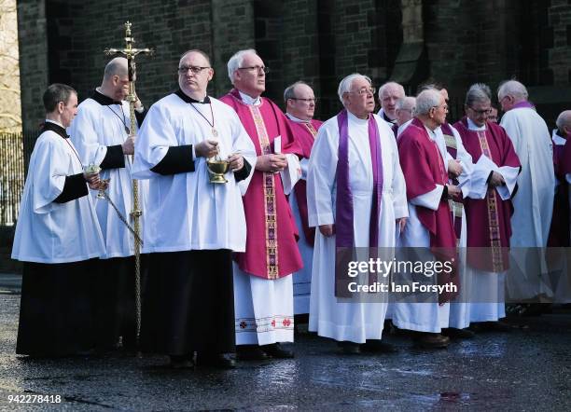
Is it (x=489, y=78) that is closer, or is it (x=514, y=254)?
(x=514, y=254)

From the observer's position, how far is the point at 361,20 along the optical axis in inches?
969

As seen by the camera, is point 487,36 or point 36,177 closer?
point 36,177

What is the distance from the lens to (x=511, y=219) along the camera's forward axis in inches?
522

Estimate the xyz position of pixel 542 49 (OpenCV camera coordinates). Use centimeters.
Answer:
(424, -258, 2300)

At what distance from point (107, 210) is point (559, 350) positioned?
3639 mm

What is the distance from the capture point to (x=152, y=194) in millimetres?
9602

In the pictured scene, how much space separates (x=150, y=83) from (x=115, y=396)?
73.1 feet

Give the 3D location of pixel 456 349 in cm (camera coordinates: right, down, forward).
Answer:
(129, 108, 1055)

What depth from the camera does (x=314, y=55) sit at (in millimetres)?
25469

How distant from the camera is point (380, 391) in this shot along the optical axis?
8.32 m

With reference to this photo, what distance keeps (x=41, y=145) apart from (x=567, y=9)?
1216 cm

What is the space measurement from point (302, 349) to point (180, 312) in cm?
170

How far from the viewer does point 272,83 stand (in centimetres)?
2619

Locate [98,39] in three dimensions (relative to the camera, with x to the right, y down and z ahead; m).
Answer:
(-4.24, -3.78, 31.62)

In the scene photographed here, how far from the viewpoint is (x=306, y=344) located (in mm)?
11023

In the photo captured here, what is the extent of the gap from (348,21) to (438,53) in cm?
185

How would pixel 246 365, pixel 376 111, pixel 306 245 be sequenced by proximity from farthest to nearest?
pixel 376 111 → pixel 306 245 → pixel 246 365

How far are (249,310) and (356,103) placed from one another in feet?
5.90

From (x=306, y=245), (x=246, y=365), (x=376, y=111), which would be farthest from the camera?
(x=376, y=111)

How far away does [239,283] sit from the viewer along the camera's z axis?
10.0m

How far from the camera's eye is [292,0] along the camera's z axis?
25938 mm
